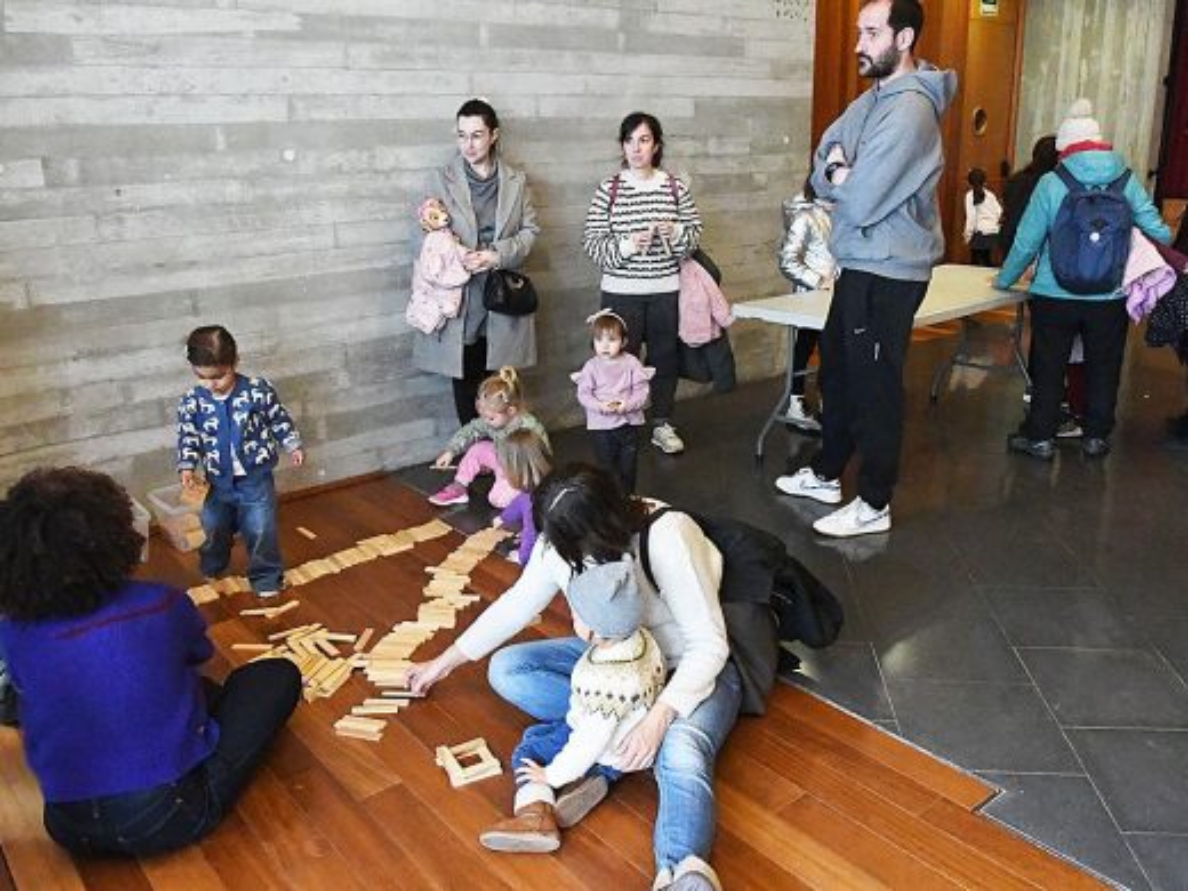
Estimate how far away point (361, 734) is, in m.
2.703
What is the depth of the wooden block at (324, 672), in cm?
302.3
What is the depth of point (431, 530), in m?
4.043
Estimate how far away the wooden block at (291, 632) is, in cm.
325.8
